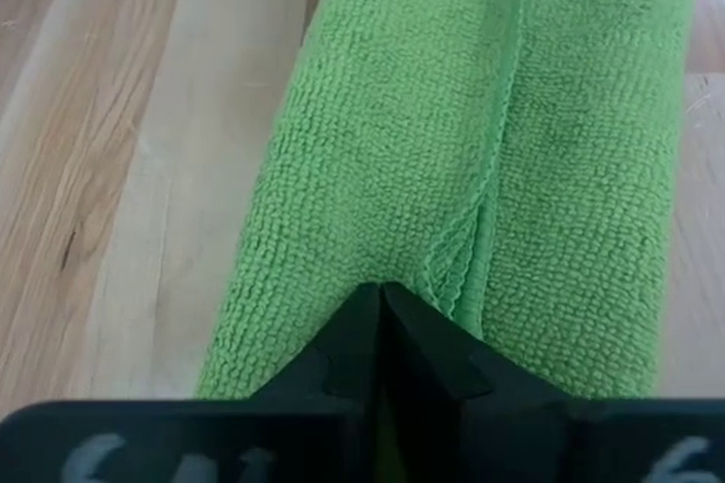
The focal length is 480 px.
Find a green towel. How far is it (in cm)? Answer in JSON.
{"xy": [465, 179], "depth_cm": 10.4}
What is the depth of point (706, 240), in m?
0.108
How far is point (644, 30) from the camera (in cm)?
11.9
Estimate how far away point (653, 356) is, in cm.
9.1
